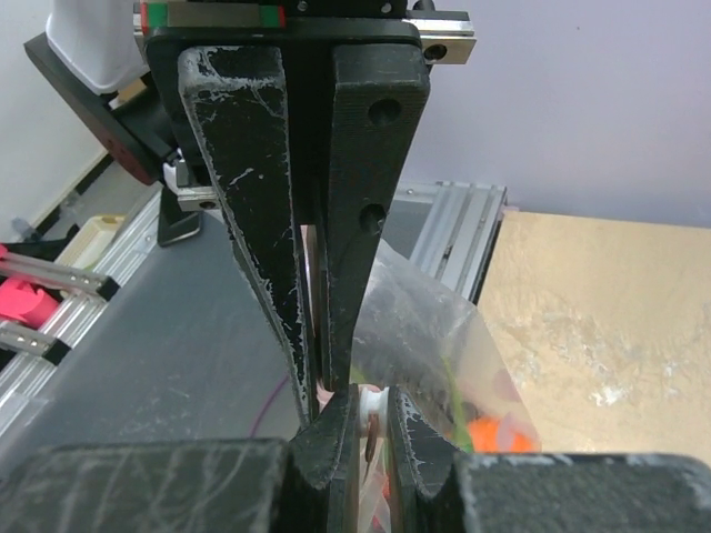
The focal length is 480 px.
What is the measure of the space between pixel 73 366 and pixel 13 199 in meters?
2.26

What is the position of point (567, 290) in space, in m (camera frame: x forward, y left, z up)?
(0.529, -0.238, -0.027)

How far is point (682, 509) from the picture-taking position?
30 millimetres

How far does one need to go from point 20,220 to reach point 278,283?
287.1 cm

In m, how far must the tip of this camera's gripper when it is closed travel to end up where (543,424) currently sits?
0.36

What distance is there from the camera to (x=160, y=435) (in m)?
0.55

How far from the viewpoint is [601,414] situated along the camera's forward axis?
43.5 centimetres

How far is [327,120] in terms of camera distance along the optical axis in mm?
115

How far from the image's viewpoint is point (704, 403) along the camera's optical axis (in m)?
0.41

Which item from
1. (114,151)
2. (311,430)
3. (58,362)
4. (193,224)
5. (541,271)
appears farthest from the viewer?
(193,224)

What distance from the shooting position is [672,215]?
1.842 ft

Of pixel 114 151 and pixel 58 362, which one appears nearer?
pixel 114 151

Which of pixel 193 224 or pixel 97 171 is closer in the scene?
pixel 193 224

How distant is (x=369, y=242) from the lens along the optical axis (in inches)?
5.43

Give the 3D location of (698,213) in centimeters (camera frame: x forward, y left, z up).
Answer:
(54.5, -40.6, 6.3)

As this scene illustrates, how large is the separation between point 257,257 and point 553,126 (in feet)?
1.68

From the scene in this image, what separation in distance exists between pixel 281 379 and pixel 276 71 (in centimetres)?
48.8

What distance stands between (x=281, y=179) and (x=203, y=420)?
0.49 meters

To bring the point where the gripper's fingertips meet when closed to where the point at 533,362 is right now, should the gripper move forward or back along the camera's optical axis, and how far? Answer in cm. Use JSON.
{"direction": "forward", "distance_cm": 34.1}

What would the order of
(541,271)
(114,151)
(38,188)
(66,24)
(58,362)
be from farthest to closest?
1. (38,188)
2. (58,362)
3. (541,271)
4. (114,151)
5. (66,24)

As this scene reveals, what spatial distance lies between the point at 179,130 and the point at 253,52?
3.7 cm

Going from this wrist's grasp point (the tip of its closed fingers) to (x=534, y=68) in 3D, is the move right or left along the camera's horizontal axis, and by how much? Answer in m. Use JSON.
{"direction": "right", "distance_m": 0.186}

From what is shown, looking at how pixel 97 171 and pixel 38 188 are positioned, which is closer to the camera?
pixel 38 188

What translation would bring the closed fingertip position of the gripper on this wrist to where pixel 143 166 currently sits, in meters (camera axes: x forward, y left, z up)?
(0.251, 0.175, 0.119)

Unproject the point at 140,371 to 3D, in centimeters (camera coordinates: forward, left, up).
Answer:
(62.4, 27.2, -13.4)

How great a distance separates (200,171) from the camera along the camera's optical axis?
0.17m

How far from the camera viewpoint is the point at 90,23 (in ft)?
1.02
